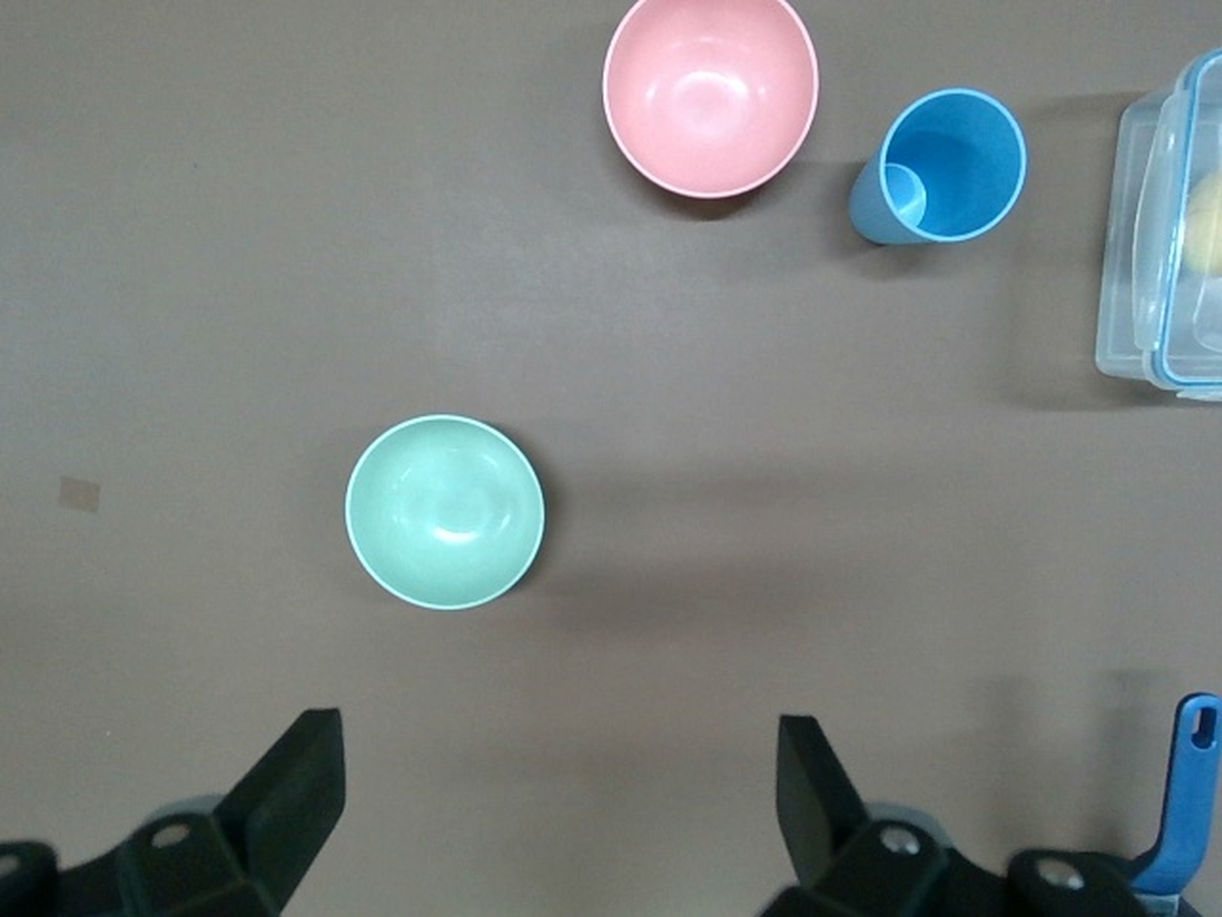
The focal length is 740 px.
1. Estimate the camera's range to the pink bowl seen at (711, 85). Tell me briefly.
About 49.8cm from the camera.
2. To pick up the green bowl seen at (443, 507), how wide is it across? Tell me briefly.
The green bowl seen at (443, 507): about 13.5cm.
